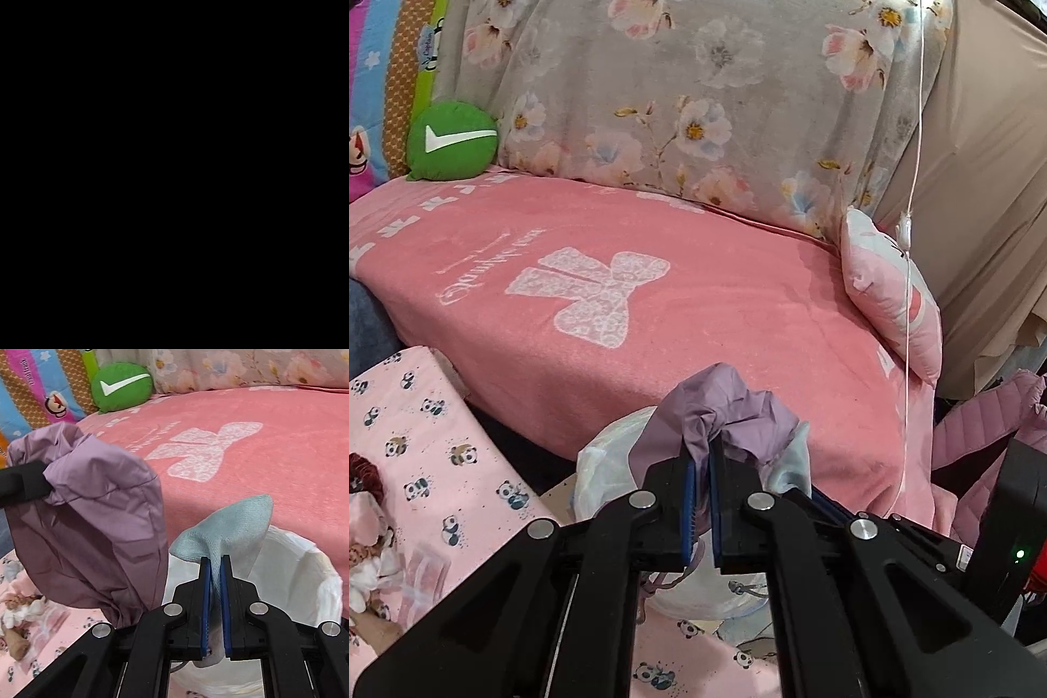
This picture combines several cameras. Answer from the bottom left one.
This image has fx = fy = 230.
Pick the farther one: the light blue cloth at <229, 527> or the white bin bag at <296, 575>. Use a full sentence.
Of the light blue cloth at <229, 527> and the white bin bag at <296, 575>, the more distant from the viewpoint is the white bin bag.

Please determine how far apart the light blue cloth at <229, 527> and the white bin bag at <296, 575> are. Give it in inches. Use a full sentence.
Between the light blue cloth at <229, 527> and the white bin bag at <296, 575>, the distance is 9.8 in.

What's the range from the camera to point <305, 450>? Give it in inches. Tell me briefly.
The depth of point <305, 450> is 15.0 in.

